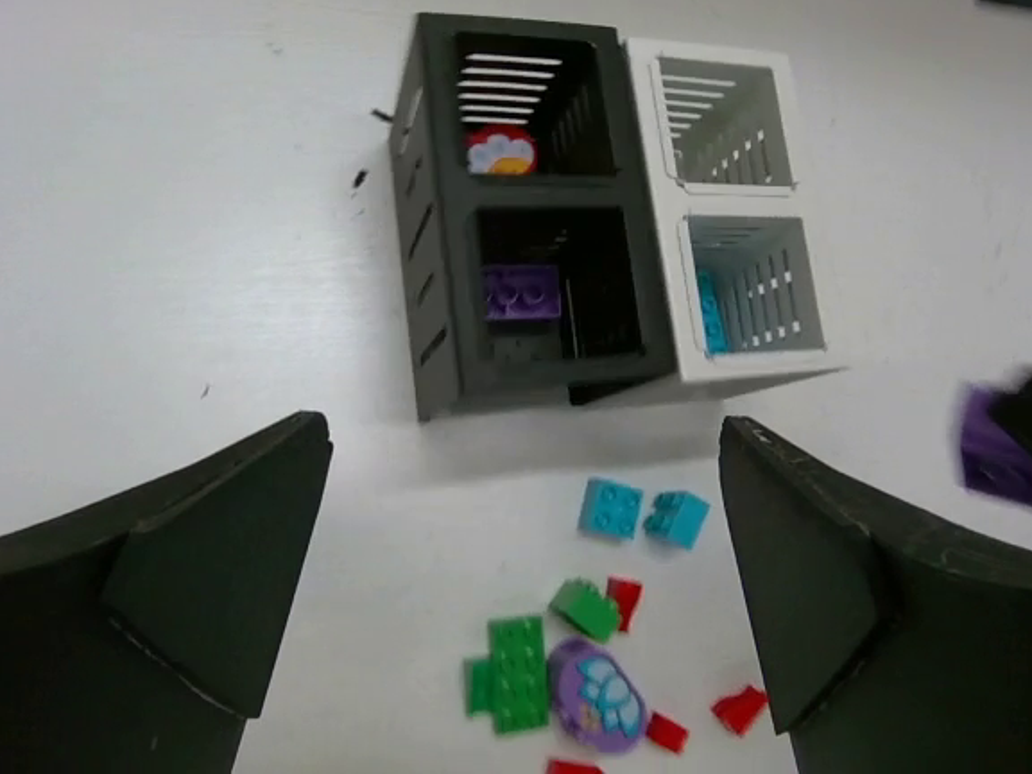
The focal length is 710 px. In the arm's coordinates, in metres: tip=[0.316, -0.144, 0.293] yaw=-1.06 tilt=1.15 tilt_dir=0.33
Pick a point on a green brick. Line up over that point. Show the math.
Green brick: pixel (577, 602)
Where the gripper would land: (364, 485)
Error right in the image ≈ 0.121 m
Error up in the image ≈ -0.067 m
Image right, in the arm's axes = (cos(yaw), sin(yaw)) = (cos(-1.06), sin(-1.06)) = (0.489, -0.872)
Image up, in the arm's axes = (-sin(yaw), cos(yaw)) = (0.872, 0.489)
Move = error right × image right + error up × image up = 0.121 × (0.489, -0.872) + (-0.067) × (0.872, 0.489) = (0.001, -0.138) m
Goal = tip + move = (0.316, -0.144) + (0.001, -0.138) = (0.317, -0.282) m
Distance to move = √(0.001² + (-0.138)²) = 0.138 m
Lined up before moving (within 0.02 m)? 0.138 ≥ 0.02, so no
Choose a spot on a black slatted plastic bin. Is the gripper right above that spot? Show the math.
Black slatted plastic bin: pixel (533, 276)
Where the gripper would land: (364, 485)
Error right in the image ≈ 0.084 m
Error up in the image ≈ 0.120 m
Image right, in the arm's axes = (cos(yaw), sin(yaw)) = (cos(-1.06), sin(-1.06)) = (0.489, -0.872)
Image up, in the arm's axes = (-sin(yaw), cos(yaw)) = (0.872, 0.489)
Move = error right × image right + error up × image up = 0.084 × (0.489, -0.872) + 0.120 × (0.872, 0.489) = (0.146, -0.015) m
Goal = tip + move = (0.316, -0.144) + (0.146, -0.015) = (0.462, -0.159) m
Distance to move = √(0.146² + (-0.015)²) = 0.147 m
Lined up (within 0.02 m)? 0.147 ≥ 0.02, so no
